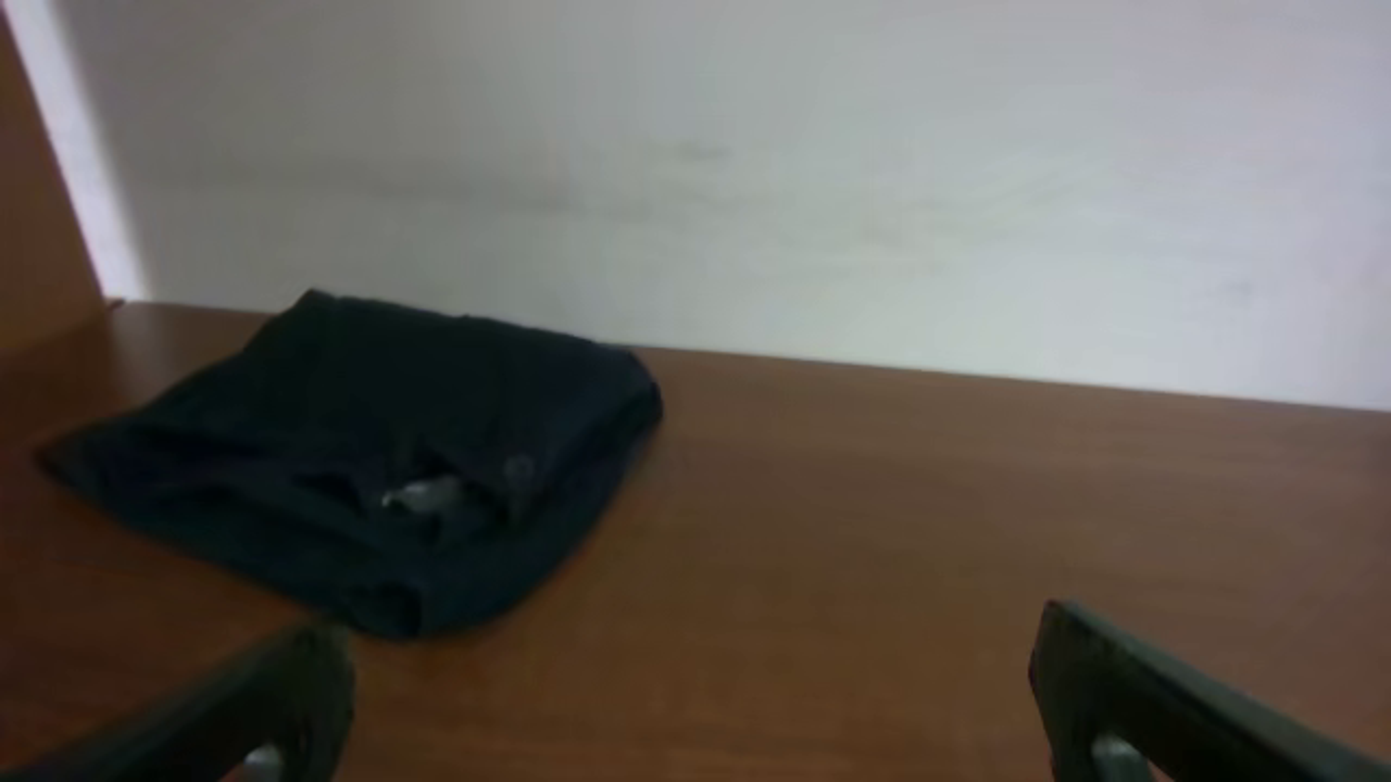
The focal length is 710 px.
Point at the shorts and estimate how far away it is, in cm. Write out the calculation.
Location: (370, 455)
Edge pixels: (117, 414), (603, 512)
Span in pixels = √((603 − 117)² + (512 − 414)²) = 496 px
True span ≈ 29.3 cm
Depth = focal length × true span ÷ span in pixels = 710 × 29.3 ÷ 496 = 41.9 cm
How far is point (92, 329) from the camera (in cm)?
59.1
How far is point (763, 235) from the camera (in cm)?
58.2
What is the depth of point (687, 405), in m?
0.545
